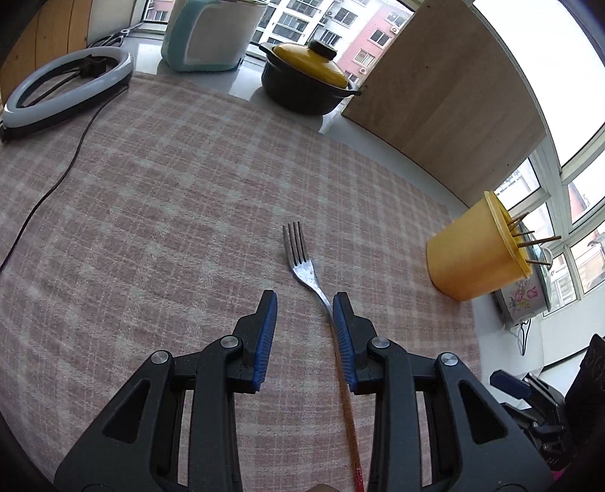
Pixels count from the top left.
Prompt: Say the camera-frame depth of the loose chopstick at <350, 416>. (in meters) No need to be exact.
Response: 0.16 m

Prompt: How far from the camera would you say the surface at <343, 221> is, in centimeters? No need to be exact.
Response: 27 cm

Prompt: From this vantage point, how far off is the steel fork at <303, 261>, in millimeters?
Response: 217 mm

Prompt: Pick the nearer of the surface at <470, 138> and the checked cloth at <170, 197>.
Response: The checked cloth at <170, 197>

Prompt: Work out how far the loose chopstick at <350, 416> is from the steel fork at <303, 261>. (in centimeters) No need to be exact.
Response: 16 cm

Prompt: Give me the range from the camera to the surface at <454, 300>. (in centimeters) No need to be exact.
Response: 32 cm

